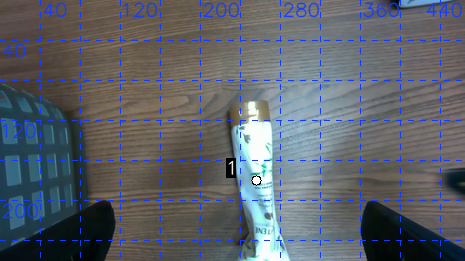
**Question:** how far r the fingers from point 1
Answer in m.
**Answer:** The separation between the fingertips and point 1 measures 0.168 meters.

